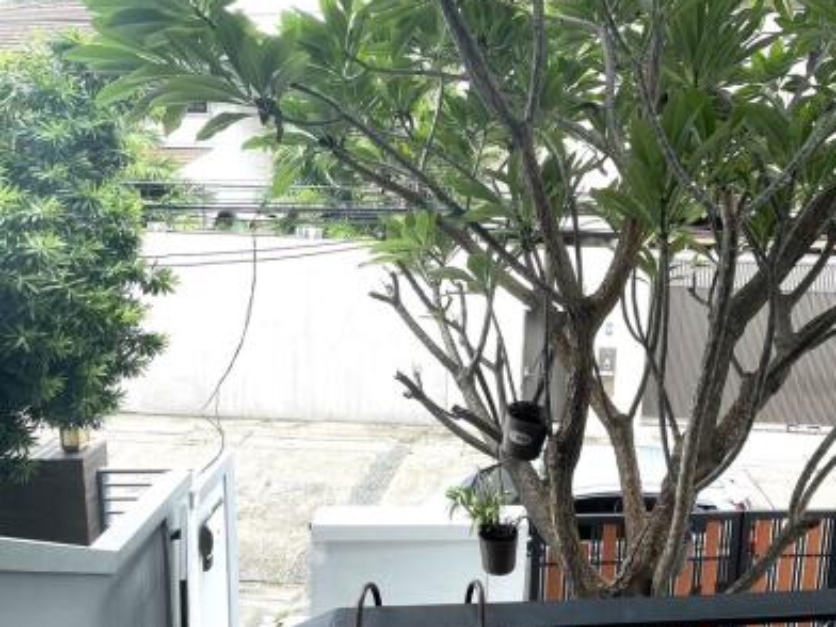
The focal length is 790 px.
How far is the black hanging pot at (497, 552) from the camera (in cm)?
205.7
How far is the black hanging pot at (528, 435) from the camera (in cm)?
116.0
